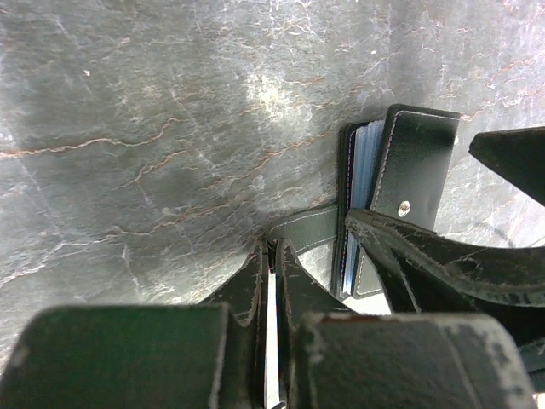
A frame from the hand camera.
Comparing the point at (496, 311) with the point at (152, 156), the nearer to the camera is the point at (496, 311).
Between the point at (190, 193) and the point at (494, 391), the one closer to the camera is the point at (494, 391).
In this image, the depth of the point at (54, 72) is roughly 9 centimeters.
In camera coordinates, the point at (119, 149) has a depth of 11 centimeters.
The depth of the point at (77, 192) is 10 centimeters.
